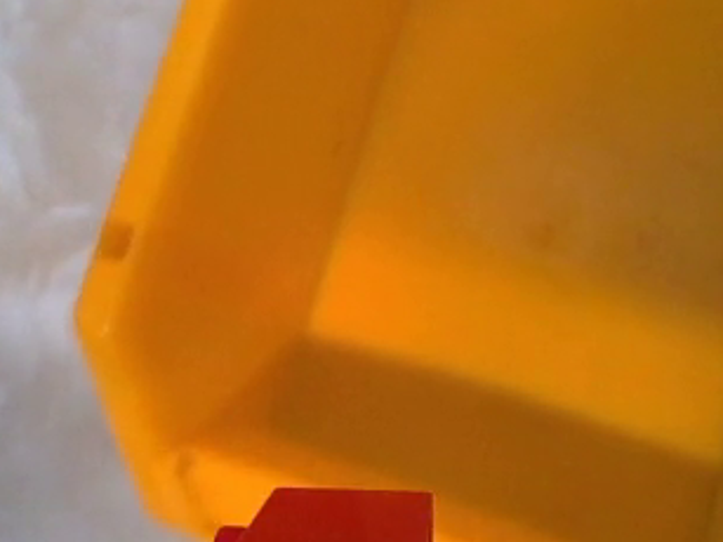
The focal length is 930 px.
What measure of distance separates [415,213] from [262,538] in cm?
14.2

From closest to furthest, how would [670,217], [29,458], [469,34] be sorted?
[670,217] < [469,34] < [29,458]

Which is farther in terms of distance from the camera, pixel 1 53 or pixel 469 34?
pixel 1 53

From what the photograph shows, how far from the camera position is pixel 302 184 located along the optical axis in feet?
0.679

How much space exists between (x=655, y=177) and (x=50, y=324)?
6.41 inches

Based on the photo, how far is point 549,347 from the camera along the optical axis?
0.691 ft

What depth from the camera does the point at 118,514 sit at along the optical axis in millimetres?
238

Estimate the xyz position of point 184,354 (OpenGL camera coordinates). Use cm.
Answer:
(-3.5, -1.6, -18.0)

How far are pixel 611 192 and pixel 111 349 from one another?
11.7 centimetres

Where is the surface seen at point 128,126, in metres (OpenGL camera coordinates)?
(-0.066, 0.041, -0.259)

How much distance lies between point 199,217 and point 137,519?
0.335 feet

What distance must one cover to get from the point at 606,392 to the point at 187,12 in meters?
0.118

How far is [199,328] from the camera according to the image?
183mm

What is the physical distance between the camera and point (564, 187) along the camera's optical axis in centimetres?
21.6

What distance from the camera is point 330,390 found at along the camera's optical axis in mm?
224

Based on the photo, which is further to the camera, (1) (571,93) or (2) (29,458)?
(2) (29,458)

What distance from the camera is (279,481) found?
18.1 cm

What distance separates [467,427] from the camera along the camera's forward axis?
0.698 feet

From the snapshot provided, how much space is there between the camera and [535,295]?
214mm

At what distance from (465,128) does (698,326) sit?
0.229ft

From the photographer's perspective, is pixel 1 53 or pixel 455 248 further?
pixel 1 53

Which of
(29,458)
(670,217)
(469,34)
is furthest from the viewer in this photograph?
(29,458)

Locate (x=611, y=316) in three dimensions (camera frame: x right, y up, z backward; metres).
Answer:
(0.054, -0.010, -0.208)
